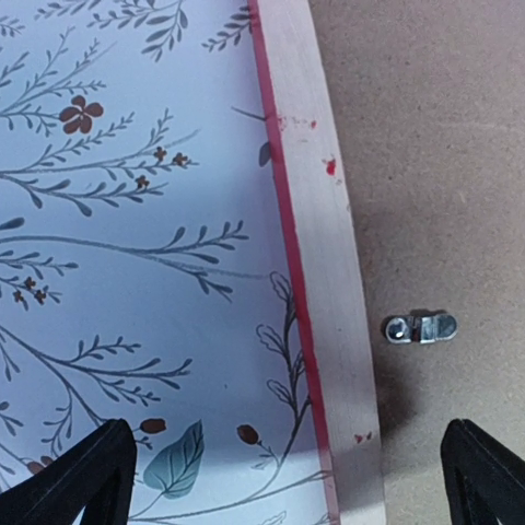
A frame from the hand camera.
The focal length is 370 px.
Measure how far the grey turn clip is from the gripper's fingertips. (in cm) No need to be exact. Number only.
=> 5
